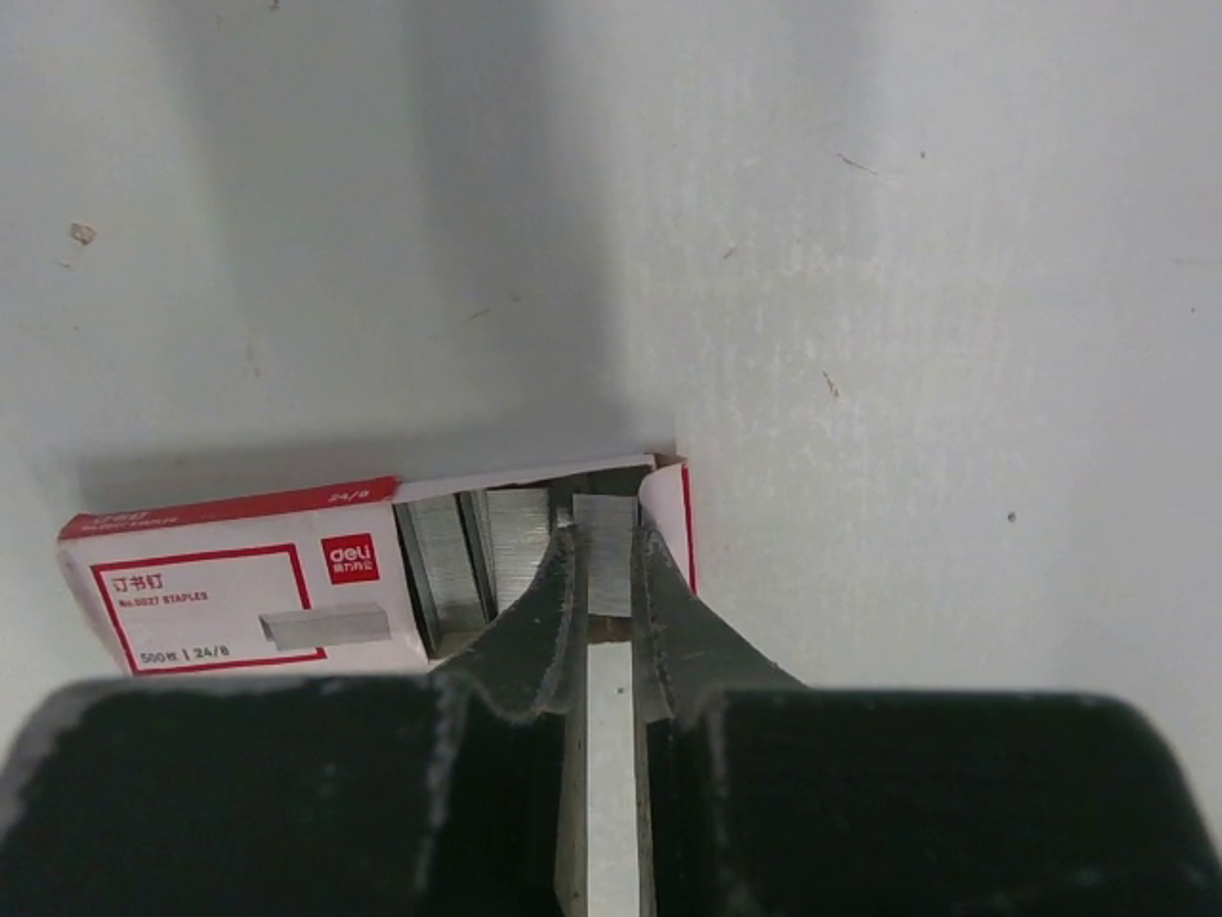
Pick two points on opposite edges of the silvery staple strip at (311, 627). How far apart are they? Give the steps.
Physical span ≈ 2.7 cm
Edges: (263, 633), (389, 620)
Span in the image = √((389 - 263)² + (633 - 620)²) = 127 px
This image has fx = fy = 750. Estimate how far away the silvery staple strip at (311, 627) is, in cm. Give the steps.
Distance from the camera = focal length · physical span / span in the image = 750 · 2.7 / 127 = 15.9 cm
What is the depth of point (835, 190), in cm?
13.5
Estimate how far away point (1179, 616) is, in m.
0.168
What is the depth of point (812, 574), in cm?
16.4
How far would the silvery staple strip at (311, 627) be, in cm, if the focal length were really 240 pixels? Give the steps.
Distance from the camera = focal length · physical span / span in the image = 240 · 2.7 / 127 = 5.1 cm
